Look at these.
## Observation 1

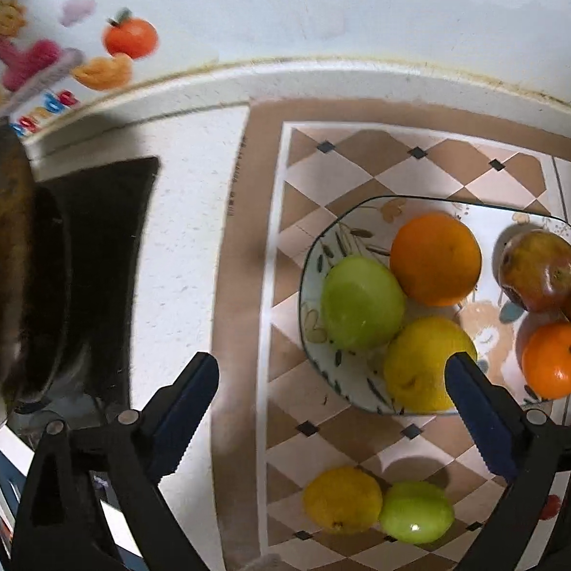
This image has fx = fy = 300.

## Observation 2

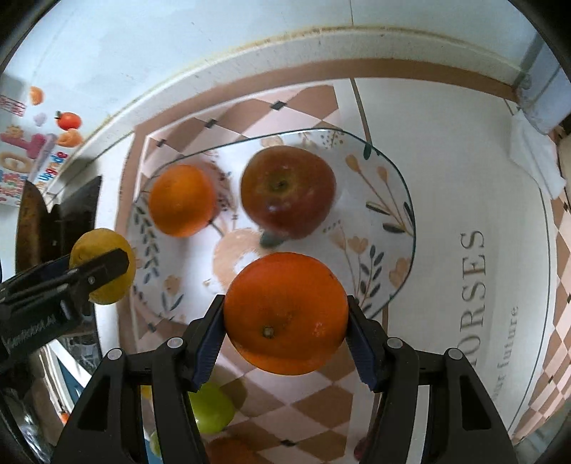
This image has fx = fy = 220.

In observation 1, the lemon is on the right.
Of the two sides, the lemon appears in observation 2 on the left.
